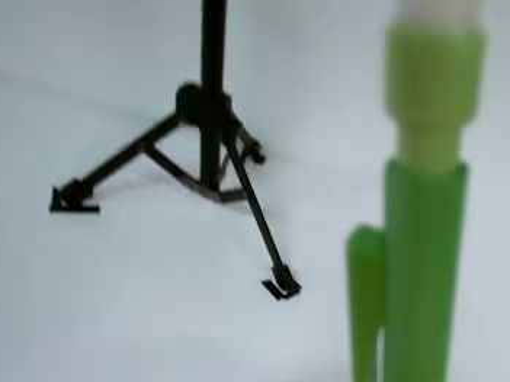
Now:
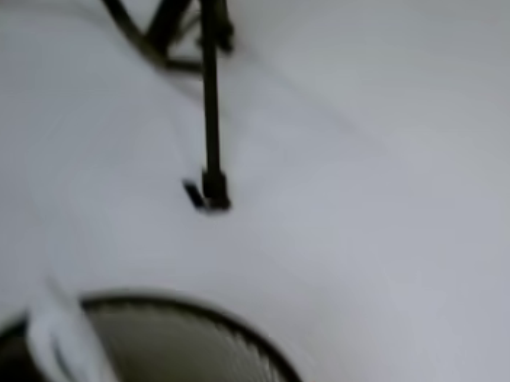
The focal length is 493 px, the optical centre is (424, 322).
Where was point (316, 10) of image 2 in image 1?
[313, 108]
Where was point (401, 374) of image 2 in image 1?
[468, 369]
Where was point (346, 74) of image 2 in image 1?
[353, 145]
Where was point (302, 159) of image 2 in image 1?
[340, 225]
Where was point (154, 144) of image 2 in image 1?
[231, 259]
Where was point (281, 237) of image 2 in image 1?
[340, 293]
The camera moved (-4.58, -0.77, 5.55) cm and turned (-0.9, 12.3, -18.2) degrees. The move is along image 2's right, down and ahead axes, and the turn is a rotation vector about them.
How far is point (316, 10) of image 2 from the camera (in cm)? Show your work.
In image 1: (313, 108)
Lens distortion: small
Corrected for the turn = (313, 108) rotated by (0.9, -12.3, 18.2) degrees = (276, 43)
Parallax in x = 276 - 316 = -40 px
Pixels from centre = 276 - 424 = -148 px
Depth = (focal length × move right - pixels from centre × move ahead) / parallax = (493 × (-4.58) - (-148) × 5.55) / (-40) = (-2257.94 - (-821.4)) / (-40) = -1436.54 / (-40) = 35.9 cm
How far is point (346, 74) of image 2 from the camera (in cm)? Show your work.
In image 1: (353, 145)
Lens distortion: small
Corrected for the turn = (353, 145) rotated by (0.9, -12.3, 18.2) degrees = (306, 97)
Parallax in x = 306 - 346 = -40 px
Pixels from centre = 306 - 424 = -118 px
Depth = (focal length × move right - pixels from centre × move ahead) / parallax = (493 × (-4.58) - (-118) × 5.55) / (-40) = (-2257.94 - (-654.9)) / (-40) = -1603.04 / (-40) = 40.1 cm
